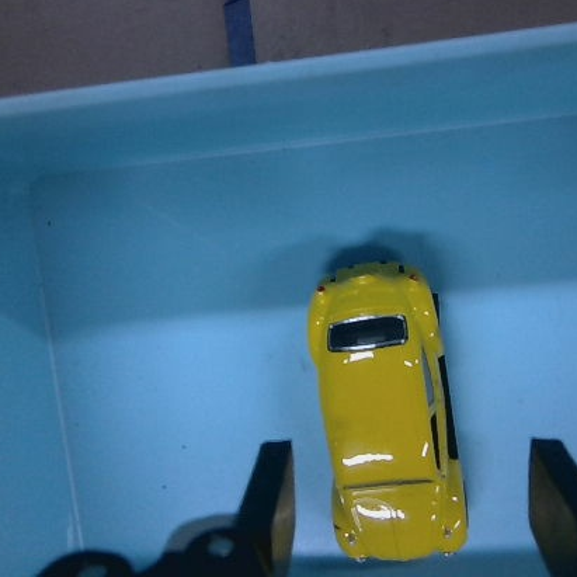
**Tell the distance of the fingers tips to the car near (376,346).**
58 millimetres

